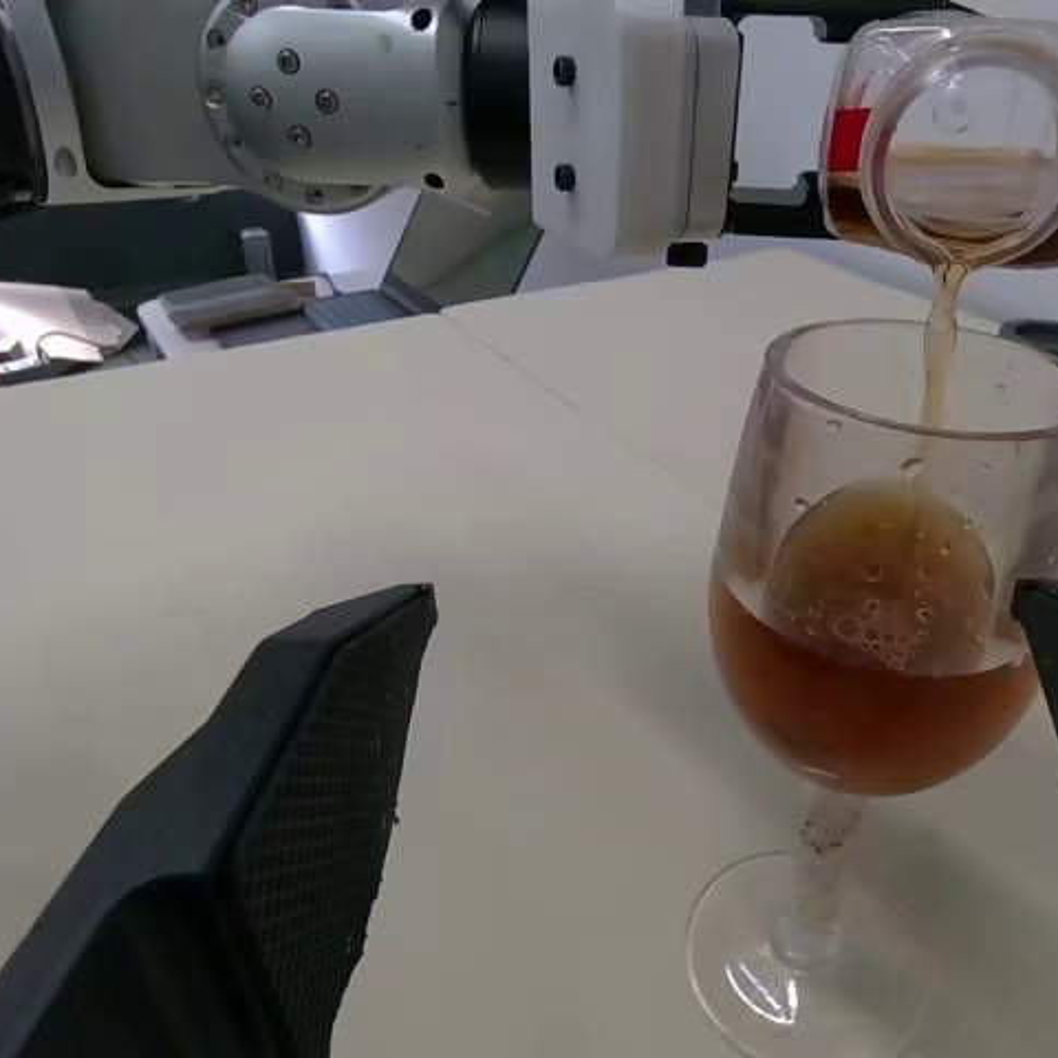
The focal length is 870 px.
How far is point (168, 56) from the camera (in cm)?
20.4
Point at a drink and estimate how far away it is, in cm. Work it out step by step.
Pixel: (858, 662)
Opposite edges: (805, 515), (938, 781)
Apparent span = sqrt((938 - 805)^2 + (781 - 515)^2) = 297 px
Actual span: about 5.7 cm
Depth = focal length * actual span / apparent span = 870 * 5.7 / 297 = 16.7 cm
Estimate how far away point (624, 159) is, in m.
0.155
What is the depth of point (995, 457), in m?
0.140
